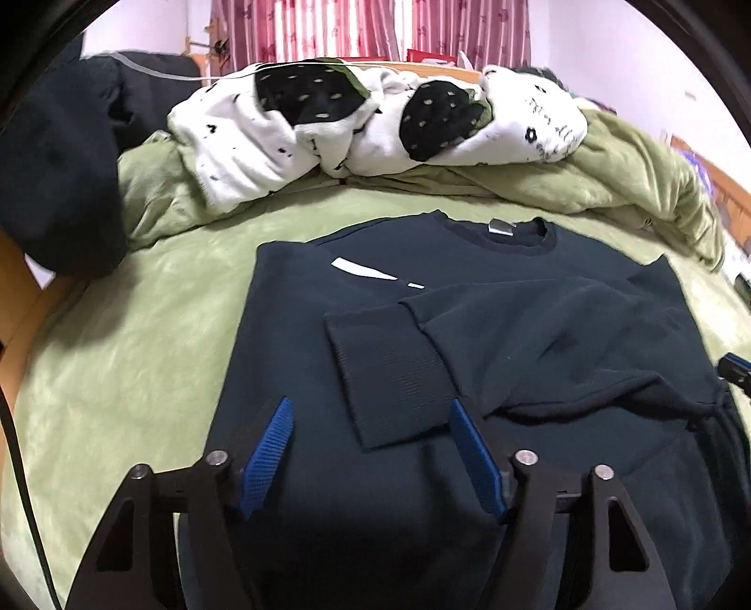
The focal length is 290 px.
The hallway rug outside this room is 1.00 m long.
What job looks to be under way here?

It looks like a piece of clothing is being folded on a bed.

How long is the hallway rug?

The hallway rug is 1.00 m long.

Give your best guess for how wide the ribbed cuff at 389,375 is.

6 cm

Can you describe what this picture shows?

A dark long-sleeved top lies on a pale green bed cover with one sleeve folded across its front, with a bunched-up patterned blanket and pink curtains behind it and two black gripper fingers with blue pads in the foreground.

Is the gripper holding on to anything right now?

No, the gripper's fingers are open and nothing is held between them.

